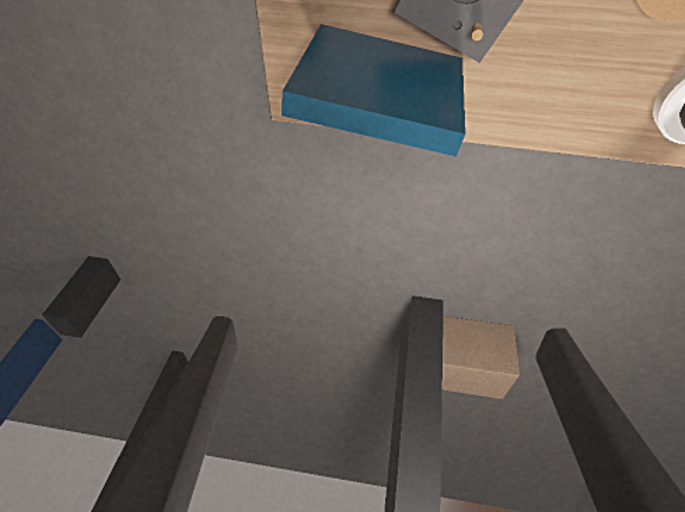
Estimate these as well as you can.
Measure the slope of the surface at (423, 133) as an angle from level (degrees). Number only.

1

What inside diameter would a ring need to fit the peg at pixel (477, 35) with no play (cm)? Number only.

0.9

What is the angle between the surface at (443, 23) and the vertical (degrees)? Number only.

90

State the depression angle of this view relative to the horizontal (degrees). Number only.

41

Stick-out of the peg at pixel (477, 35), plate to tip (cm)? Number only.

1.6

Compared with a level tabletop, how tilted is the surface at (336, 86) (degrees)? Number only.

90

